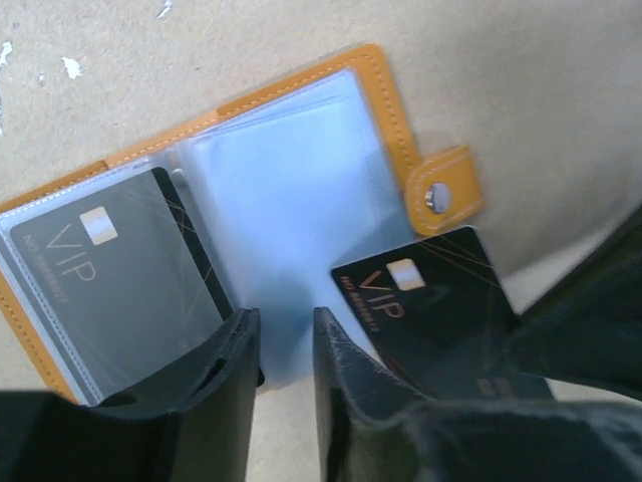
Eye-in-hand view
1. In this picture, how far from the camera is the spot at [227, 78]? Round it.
Approx. 15 cm.
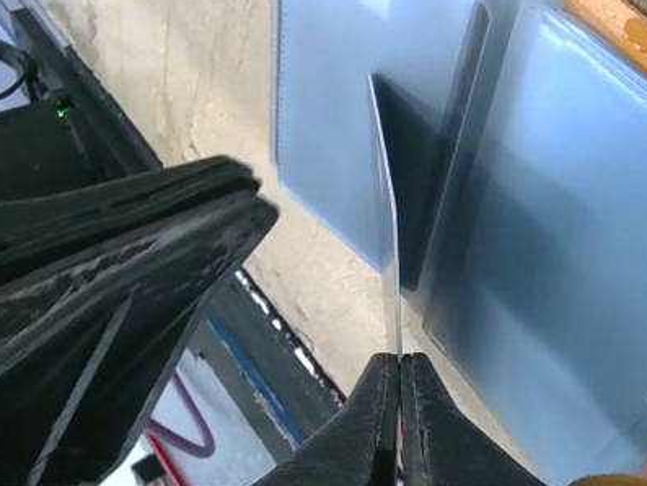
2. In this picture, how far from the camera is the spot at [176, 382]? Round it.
Approx. 49 cm.
